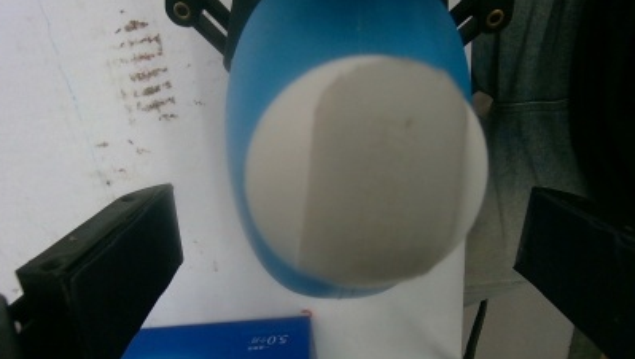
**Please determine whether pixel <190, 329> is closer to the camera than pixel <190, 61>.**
No.

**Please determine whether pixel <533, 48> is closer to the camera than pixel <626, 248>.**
No.

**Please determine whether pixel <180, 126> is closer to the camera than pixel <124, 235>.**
No.

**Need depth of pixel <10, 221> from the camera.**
290 mm.

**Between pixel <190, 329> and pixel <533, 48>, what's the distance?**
441 mm.

